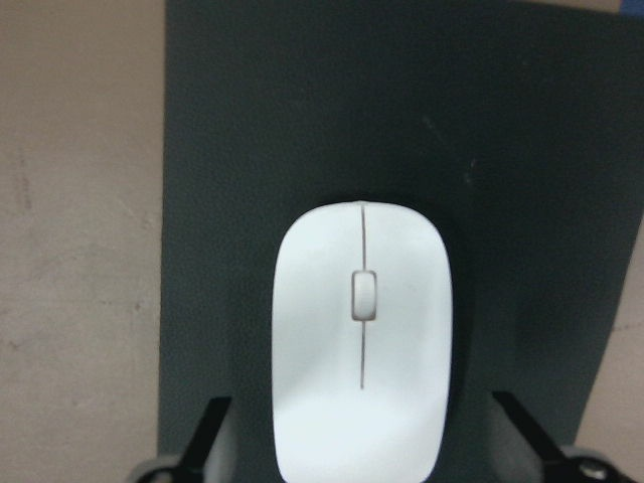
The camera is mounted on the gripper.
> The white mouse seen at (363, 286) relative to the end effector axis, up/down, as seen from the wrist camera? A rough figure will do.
5 cm up
